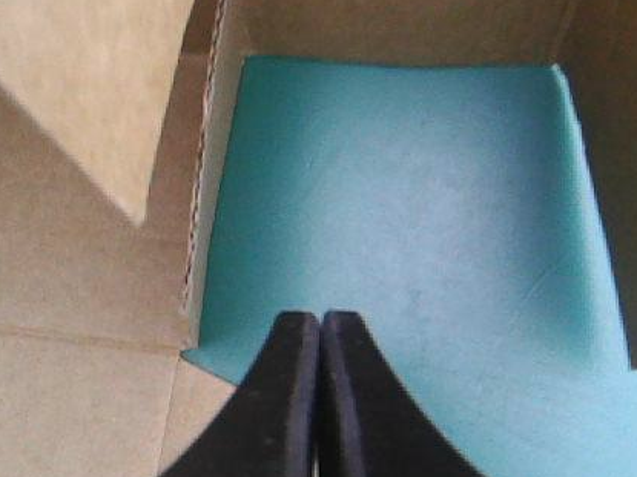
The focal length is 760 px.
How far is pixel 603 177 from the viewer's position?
22.3cm

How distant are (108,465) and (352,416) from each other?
17.1 centimetres

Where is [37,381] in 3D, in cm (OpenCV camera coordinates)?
(-8.8, 4.5, 24.5)

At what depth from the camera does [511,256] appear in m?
0.24

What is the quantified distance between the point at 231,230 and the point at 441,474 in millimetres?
176

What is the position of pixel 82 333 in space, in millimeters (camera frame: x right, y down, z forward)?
(-75, 30, 246)

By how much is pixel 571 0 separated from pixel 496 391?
117 mm

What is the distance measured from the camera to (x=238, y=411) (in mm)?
90

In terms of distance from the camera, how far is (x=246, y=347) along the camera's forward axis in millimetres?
241

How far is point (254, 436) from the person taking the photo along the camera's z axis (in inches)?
3.33

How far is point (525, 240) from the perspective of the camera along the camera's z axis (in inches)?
9.38

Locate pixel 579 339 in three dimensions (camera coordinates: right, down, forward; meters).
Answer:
(0.078, 0.030, 0.232)

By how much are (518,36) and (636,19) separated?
0.06 metres

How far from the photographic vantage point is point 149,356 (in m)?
0.24

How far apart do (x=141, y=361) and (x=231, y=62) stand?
9.8 centimetres

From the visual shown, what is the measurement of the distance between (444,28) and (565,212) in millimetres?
69

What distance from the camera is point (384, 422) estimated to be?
8.8 centimetres

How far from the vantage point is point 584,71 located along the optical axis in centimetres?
22.6
